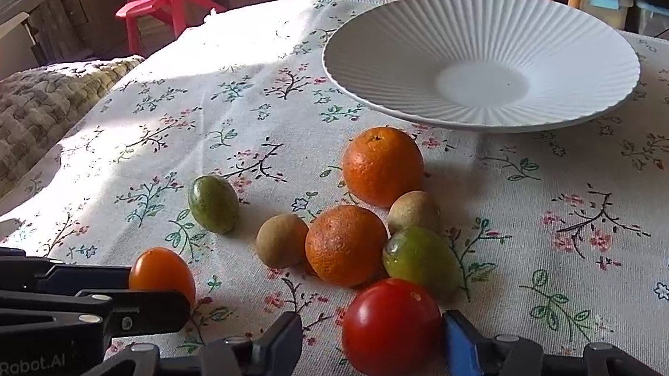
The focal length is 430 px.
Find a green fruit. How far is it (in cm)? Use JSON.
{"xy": [212, 196], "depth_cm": 21.5}
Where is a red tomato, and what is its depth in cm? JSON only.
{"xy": [393, 324], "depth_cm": 14.2}
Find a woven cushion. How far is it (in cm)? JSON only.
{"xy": [30, 110], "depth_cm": 33.9}
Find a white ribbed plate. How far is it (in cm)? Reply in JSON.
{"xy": [485, 61], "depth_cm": 30.2}
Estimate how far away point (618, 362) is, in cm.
7.6
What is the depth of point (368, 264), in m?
0.177
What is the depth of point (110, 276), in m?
0.169
